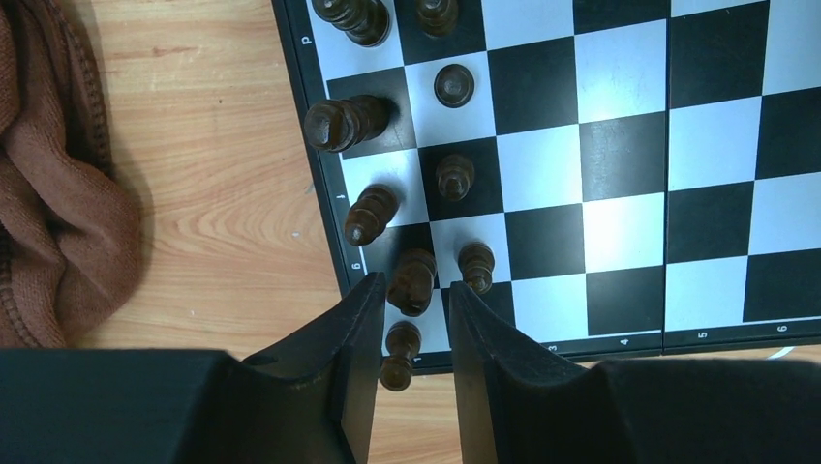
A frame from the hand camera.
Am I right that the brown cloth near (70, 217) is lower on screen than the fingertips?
no
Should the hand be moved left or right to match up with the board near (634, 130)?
right
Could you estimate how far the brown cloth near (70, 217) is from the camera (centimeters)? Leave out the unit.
19.1
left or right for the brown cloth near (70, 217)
left
